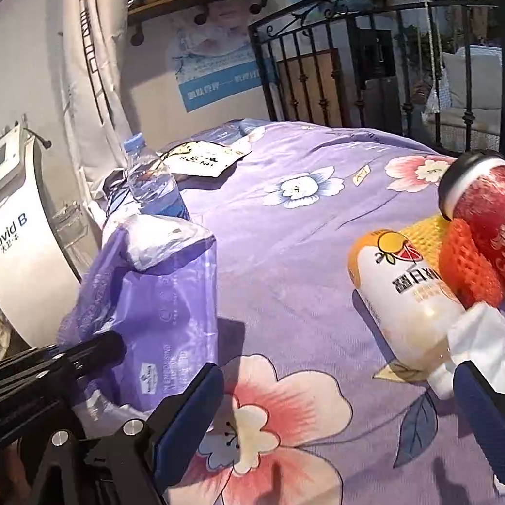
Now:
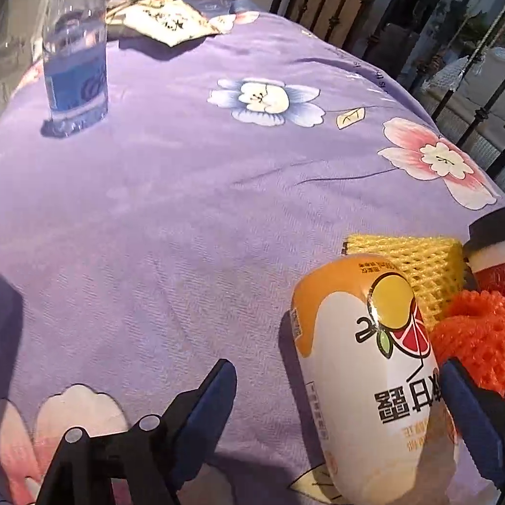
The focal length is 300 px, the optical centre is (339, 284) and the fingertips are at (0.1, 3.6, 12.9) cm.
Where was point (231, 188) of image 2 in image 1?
[300, 244]
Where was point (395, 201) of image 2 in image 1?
[403, 212]
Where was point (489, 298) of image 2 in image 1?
[452, 225]
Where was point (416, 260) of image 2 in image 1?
[419, 234]
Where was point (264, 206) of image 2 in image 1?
[323, 244]
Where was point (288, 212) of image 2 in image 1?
[338, 242]
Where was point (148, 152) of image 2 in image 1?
[239, 243]
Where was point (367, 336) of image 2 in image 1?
[381, 259]
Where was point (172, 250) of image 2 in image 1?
[277, 281]
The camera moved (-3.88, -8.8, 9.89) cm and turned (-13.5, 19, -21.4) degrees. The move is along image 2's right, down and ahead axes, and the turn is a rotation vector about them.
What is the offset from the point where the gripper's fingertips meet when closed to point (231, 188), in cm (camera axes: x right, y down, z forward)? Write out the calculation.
In image 1: (300, 244)
Lens distortion: too large to triangulate
Estimated depth ≈ 19.5 cm
Right of the camera ≈ -7.7 cm
Down from the camera ≈ -6.8 cm
Offset = (right, down, depth) - fingertips = (-7.7, -6.8, 19.5) - (0.1, 3.6, 12.9) = (-7.8, -10.4, 6.6) cm
Between the fingers? no
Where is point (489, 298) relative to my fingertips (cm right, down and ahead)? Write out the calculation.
In image 1: (452, 225)
Lens distortion: noticeable, but triangulation still works here
With the camera's turn undone = (452, 225) rotated by (13.5, -19, 21.4) degrees = (379, 183)
Disparity in y = 183 - 298 = -115 px
Pixels from centre = 183 - 284 = -101 px
Depth = (focal length × move down - pixels from centre × move ahead) / disparity = (300 × (-8.8) - (-101) × 9.89) / (-115) = (-2640 - (-998.89)) / (-115) = -1641.11 / (-115) = 14.3 cm
Right of the camera ≈ 7.9 cm
Down from the camera ≈ 0.7 cm
Offset = (right, down, depth) - fingertips = (7.9, 0.7, 14.3) - (0.1, 3.6, 12.9) = (7.8, -2.9, 1.4) cm
Between the fingers? no
